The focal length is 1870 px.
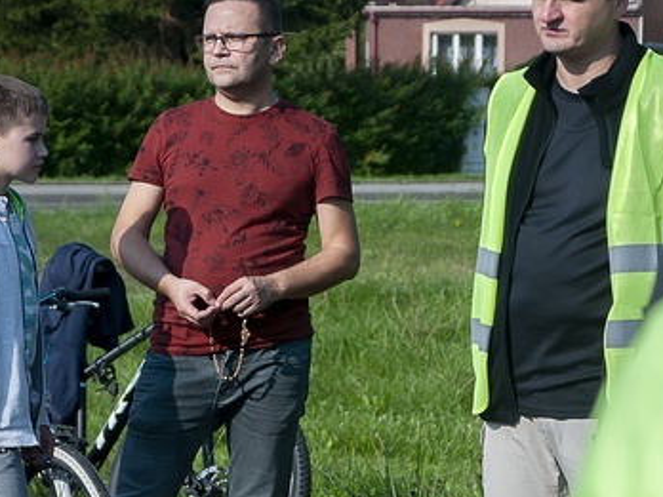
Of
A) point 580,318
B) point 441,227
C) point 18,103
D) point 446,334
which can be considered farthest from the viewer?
point 441,227

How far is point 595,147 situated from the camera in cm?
438

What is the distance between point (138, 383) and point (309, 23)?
133 ft

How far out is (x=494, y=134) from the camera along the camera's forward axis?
15.1 feet

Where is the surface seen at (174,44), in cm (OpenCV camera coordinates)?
(-385, -501, 4613)

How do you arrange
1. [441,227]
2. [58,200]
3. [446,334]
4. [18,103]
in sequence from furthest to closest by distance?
[58,200]
[441,227]
[446,334]
[18,103]

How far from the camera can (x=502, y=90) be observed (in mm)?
4574

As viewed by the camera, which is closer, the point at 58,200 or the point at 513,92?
the point at 513,92

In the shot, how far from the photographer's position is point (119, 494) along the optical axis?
561cm

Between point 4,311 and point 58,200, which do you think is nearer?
point 4,311

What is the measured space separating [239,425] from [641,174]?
1.76 metres

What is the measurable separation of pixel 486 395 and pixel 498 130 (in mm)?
651

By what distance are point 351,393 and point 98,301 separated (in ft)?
9.02

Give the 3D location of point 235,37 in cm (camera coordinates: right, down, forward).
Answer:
(-28, -63, 557)

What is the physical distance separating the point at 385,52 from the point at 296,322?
47827 mm

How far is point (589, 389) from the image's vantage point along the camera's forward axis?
440cm

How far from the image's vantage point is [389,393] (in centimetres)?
973

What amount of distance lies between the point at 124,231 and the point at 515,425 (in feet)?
5.52

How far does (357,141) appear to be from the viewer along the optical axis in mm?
35475

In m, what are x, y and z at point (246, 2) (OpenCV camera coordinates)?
(-0.25, -0.74, 5.63)

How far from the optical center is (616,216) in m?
4.27

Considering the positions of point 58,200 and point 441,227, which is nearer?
point 441,227

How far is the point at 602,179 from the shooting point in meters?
4.34
